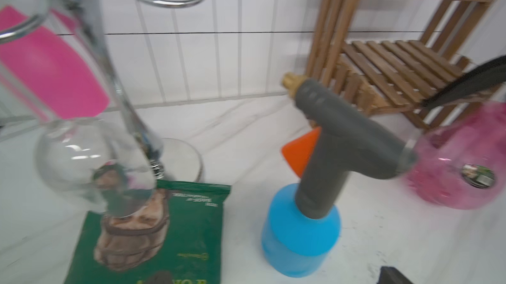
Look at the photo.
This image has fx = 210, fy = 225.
Query: Compared with the spot now at the image centre, does the pink sprayer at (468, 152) slip out of the picture later or earlier when the camera turns right?
Result: later
Query: In an upside-down mirrored copy of this picture, flipped only top to bottom, which half holds the pink sprayer: left or right?
Result: right
